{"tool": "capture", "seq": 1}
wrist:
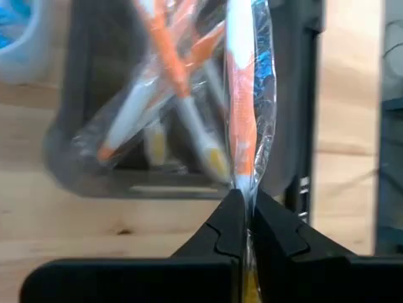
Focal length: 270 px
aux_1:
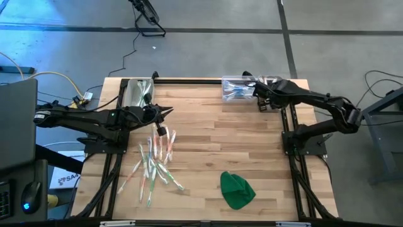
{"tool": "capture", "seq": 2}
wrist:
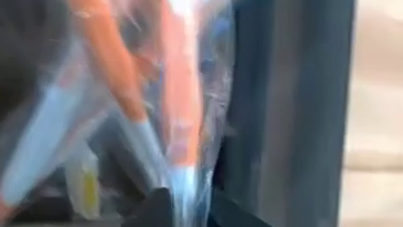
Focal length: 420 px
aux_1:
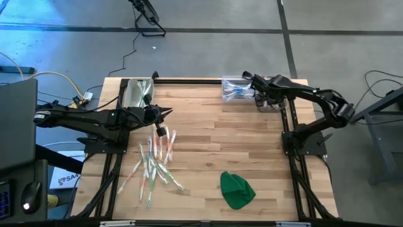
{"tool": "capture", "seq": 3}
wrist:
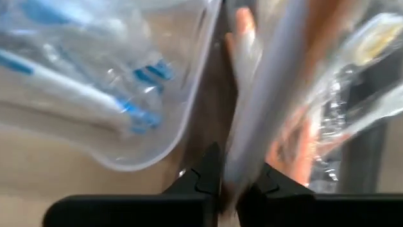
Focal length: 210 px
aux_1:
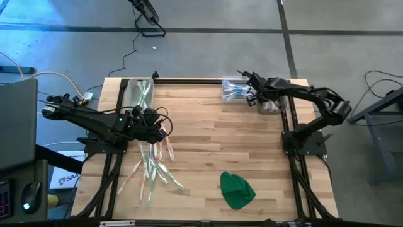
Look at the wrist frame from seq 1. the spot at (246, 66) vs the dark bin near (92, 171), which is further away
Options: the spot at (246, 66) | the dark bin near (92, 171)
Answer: the dark bin near (92, 171)
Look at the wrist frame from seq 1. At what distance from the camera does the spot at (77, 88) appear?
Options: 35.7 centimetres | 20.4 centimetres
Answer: 20.4 centimetres
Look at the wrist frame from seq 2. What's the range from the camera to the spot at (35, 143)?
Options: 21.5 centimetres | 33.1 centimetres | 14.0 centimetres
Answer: 14.0 centimetres
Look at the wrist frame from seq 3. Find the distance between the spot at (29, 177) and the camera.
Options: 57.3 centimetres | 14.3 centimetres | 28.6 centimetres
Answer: 14.3 centimetres
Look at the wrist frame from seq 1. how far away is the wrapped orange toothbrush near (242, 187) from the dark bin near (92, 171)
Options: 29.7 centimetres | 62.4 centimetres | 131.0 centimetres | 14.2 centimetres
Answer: 14.2 centimetres
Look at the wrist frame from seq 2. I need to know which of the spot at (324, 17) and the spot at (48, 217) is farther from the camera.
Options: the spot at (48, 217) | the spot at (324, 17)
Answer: the spot at (324, 17)
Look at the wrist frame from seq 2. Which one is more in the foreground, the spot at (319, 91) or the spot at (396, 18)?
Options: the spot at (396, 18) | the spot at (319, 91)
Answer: the spot at (319, 91)
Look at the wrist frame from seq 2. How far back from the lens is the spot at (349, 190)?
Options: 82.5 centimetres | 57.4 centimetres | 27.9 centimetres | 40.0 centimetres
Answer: 27.9 centimetres
